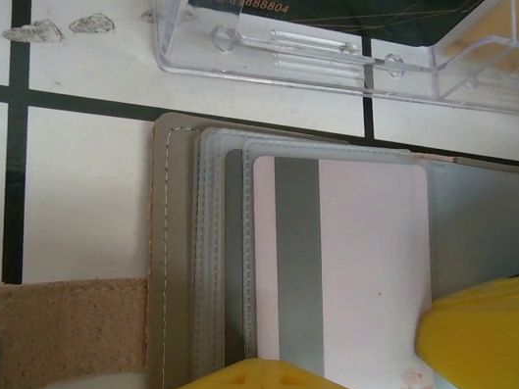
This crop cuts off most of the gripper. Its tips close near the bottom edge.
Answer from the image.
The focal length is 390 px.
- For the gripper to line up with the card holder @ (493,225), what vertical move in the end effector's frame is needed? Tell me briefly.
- Target offset 1.6 cm up.
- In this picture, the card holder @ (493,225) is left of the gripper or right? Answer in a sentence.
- I'd say right.
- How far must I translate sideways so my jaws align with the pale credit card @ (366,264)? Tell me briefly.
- 2.9 cm to the right.
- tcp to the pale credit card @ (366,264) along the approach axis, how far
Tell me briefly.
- 2.5 cm from the fingertips.
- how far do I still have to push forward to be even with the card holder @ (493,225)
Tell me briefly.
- Something like 5.4 cm.
